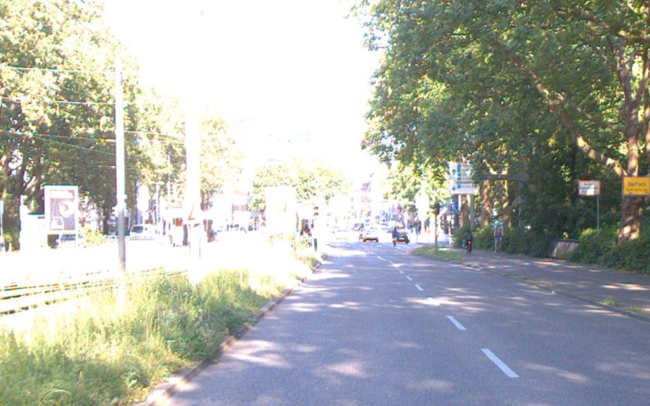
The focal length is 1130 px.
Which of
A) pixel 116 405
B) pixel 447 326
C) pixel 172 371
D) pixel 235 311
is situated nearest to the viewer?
pixel 116 405

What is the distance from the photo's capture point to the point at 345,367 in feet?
41.9

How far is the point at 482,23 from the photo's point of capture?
30.8 metres

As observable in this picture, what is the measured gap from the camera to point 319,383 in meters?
11.4

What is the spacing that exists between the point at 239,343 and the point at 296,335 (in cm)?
146

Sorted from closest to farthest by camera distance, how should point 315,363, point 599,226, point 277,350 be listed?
point 315,363 < point 277,350 < point 599,226

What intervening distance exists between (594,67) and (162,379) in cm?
4243

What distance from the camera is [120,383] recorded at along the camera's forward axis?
941 centimetres

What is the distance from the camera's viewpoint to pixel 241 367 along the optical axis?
1267 centimetres

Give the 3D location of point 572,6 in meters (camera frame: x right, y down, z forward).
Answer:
(6.56, -4.98, 29.95)

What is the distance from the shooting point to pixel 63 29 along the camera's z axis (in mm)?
69508

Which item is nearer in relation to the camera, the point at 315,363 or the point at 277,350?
the point at 315,363

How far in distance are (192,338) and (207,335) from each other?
0.66 ft

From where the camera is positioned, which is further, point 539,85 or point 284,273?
point 539,85

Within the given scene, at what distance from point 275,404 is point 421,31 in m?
23.6

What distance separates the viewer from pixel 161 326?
1166 centimetres

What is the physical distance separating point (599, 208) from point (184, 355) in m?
48.0

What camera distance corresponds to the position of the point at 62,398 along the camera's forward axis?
7923mm

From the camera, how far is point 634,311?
2166 centimetres

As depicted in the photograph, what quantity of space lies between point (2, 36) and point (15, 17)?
11.9 feet

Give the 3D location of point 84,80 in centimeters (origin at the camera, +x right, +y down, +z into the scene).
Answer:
(-1565, -763, 7532)

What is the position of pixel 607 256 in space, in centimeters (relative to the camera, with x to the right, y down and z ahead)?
(1143, 208, 4535)

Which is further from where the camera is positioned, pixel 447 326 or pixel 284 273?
pixel 284 273
